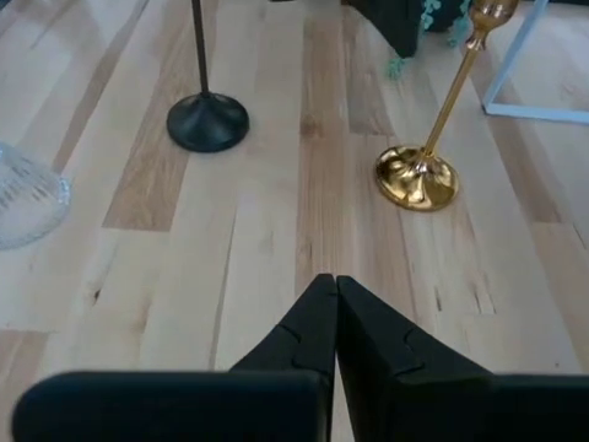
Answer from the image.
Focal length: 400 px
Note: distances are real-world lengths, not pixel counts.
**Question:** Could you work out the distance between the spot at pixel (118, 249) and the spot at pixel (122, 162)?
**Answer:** Roughly 7.9 centimeters.

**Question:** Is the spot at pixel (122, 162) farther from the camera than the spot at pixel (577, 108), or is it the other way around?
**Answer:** The spot at pixel (577, 108).

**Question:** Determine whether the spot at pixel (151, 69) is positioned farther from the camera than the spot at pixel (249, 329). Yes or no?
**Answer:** Yes.

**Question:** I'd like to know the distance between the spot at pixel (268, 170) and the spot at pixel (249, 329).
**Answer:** Roughly 12.9 centimeters.

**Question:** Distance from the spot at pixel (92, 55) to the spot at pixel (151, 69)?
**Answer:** Roughly 6.1 centimeters.

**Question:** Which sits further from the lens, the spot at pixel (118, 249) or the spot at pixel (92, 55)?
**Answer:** The spot at pixel (92, 55).

